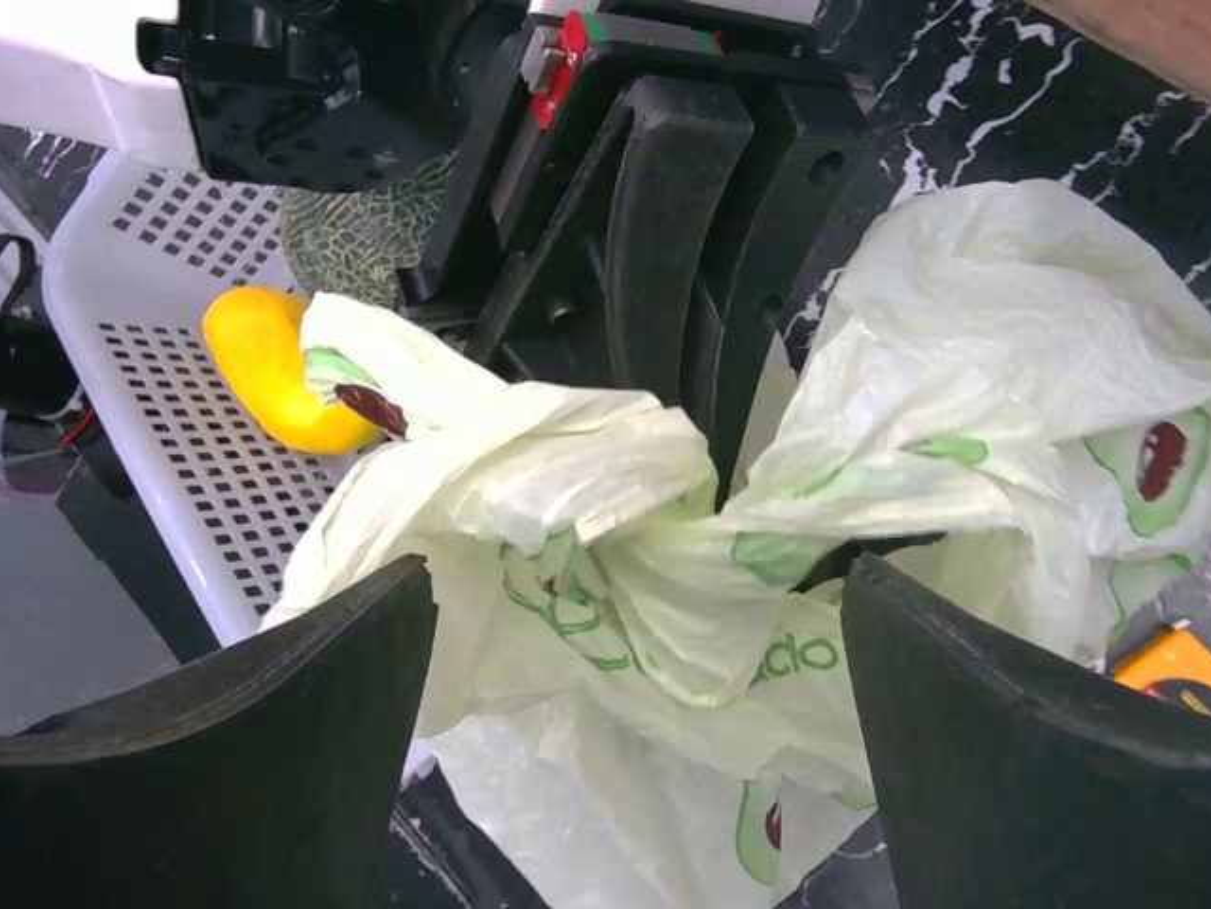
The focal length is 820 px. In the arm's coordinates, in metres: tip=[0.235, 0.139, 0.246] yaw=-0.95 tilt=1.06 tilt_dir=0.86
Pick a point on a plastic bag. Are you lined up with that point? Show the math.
Plastic bag: pixel (988, 298)
Where the gripper would land if it went straight down: (670, 569)
Gap right in the image ≈ 0.064 m
Gap up in the image ≈ 0.062 m
Image right, in the arm's axes = (cos(yaw), sin(yaw)) = (cos(-0.95), sin(-0.95)) = (0.582, -0.813)
Image up, in the arm's axes = (-sin(yaw), cos(yaw)) = (0.813, 0.582)
Move = gap right · image right + gap up · image up = 0.064 · (0.582, -0.813) + 0.062 · (0.813, 0.582) = (0.088, -0.016) m
Target = tip + move = (0.235, 0.139) + (0.088, -0.016) = (0.323, 0.123) m
Length of the move = √(0.088² + (-0.016)²) = 0.089 m
Lined up (within 0.02 m)? 0.089 ≥ 0.02, so no
